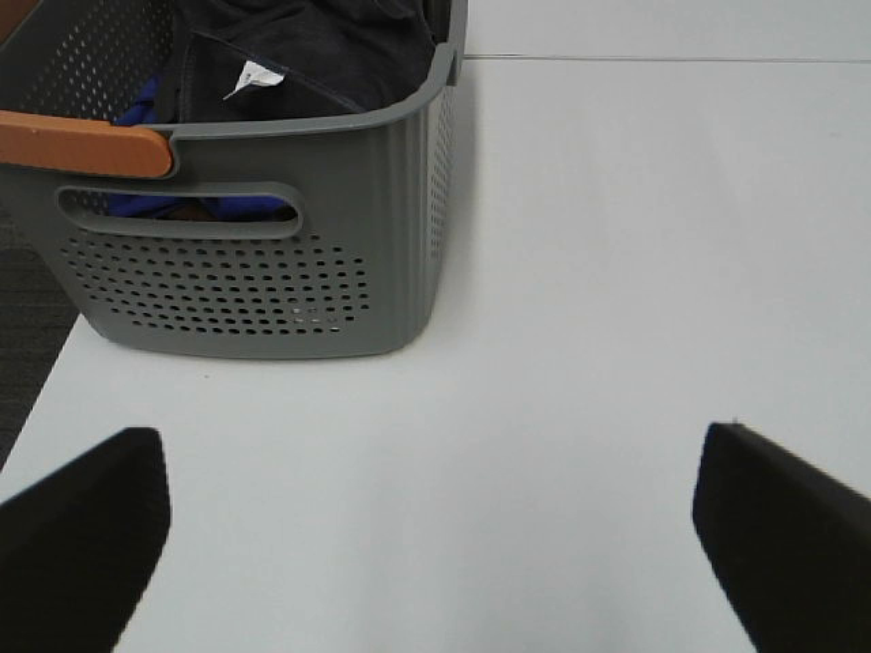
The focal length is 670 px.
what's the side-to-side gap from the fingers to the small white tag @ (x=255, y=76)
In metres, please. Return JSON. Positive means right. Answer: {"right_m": -0.111}
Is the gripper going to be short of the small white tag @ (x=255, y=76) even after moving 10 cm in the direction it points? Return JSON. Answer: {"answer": true}
